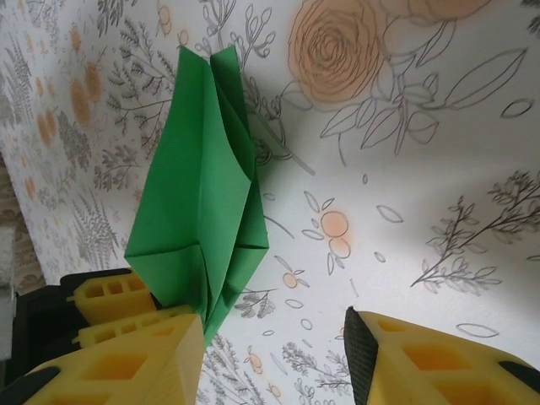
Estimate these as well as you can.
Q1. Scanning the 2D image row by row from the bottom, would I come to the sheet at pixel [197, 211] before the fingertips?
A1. No.

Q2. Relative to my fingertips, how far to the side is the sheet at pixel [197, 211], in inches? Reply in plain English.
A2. Should be 1.4 inches left.

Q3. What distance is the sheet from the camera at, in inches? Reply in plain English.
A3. Somewhere near 6.2 inches.

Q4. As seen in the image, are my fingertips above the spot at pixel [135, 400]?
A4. Yes.

